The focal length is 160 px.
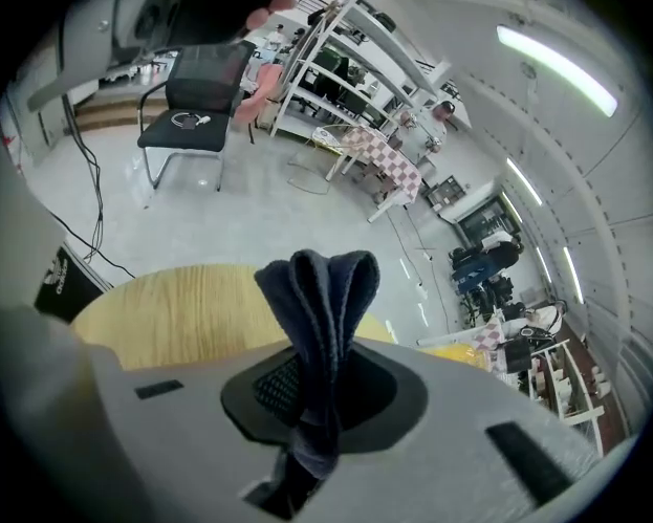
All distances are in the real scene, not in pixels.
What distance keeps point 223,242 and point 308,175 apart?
1235mm

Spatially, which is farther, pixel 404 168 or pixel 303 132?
pixel 303 132

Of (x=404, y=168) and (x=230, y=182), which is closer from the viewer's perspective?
(x=230, y=182)

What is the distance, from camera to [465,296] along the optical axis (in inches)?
112.62

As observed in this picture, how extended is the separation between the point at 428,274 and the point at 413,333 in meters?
1.162

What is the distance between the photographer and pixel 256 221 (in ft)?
3.501

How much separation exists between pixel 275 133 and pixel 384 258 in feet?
6.910

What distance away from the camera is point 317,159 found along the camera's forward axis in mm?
1922

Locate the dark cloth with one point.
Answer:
[323,299]

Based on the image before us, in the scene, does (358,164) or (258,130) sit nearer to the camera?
(258,130)

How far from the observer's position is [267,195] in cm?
122.3

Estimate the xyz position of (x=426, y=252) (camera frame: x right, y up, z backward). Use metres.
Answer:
(1.762, 0.159, -2.524)

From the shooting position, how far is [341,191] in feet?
6.086

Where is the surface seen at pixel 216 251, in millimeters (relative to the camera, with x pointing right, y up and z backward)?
(-663, 60, -837)

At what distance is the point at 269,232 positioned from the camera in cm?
109.2

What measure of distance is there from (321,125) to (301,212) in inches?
73.57

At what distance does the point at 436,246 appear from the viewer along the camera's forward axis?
303.7cm

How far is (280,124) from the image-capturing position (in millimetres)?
1577
